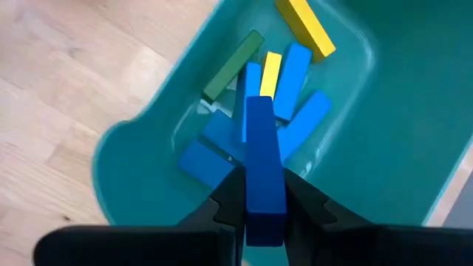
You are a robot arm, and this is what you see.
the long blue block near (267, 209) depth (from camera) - 7.7 centimetres
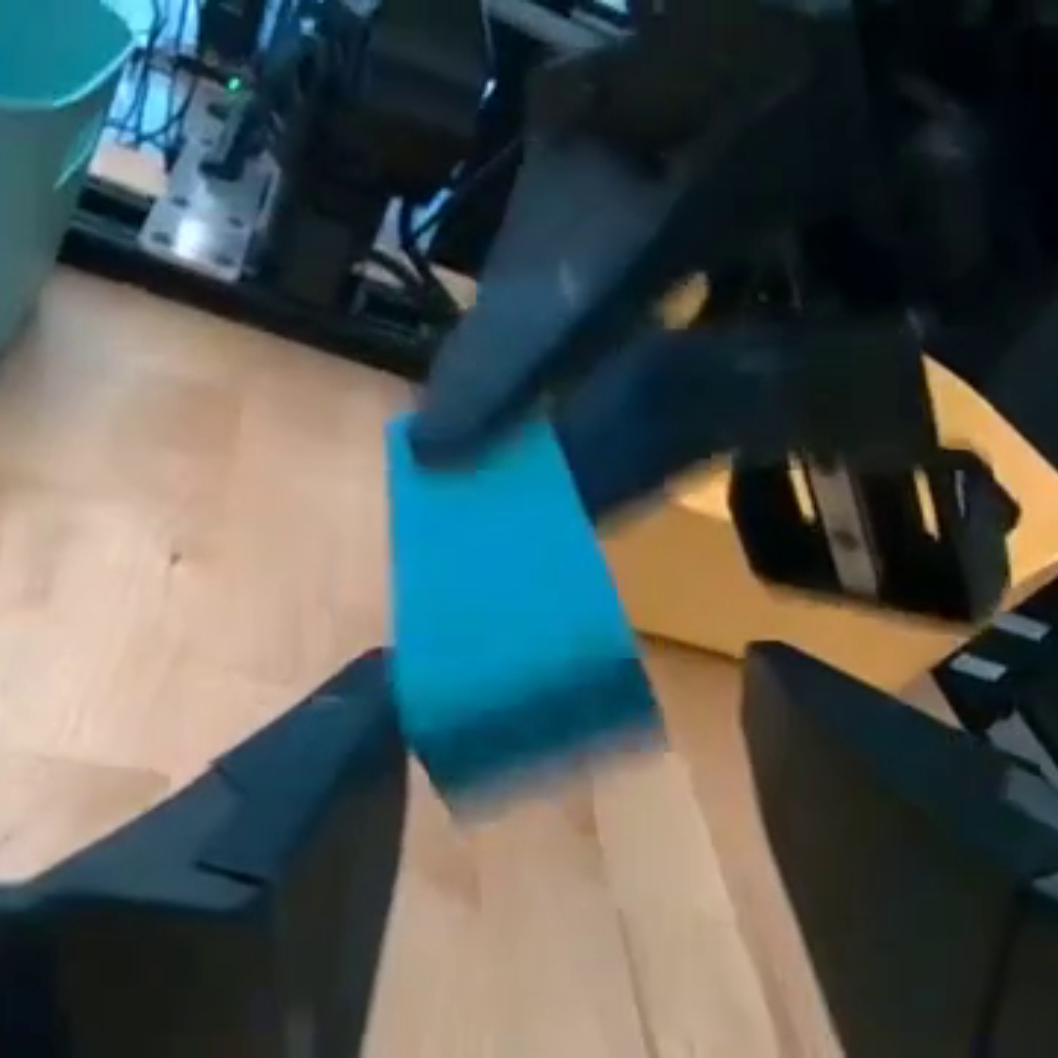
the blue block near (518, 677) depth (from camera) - 9.2 centimetres
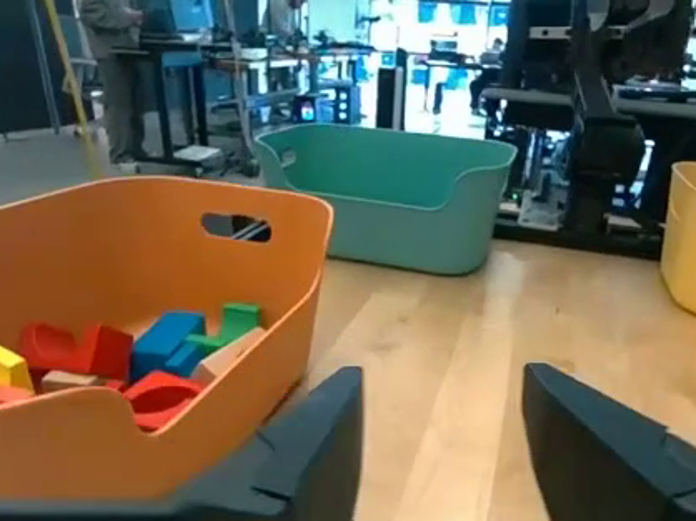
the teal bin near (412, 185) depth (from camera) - 69.7 centimetres
